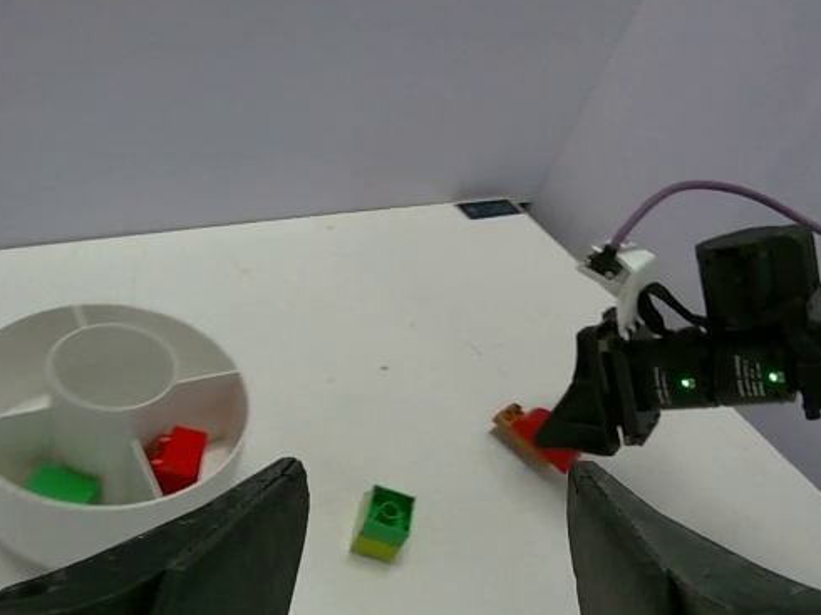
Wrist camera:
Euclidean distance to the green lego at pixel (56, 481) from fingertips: 29.5 cm.
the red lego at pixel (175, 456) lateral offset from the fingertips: 15.0 cm to the left.
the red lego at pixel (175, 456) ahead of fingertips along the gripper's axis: 12.0 cm.
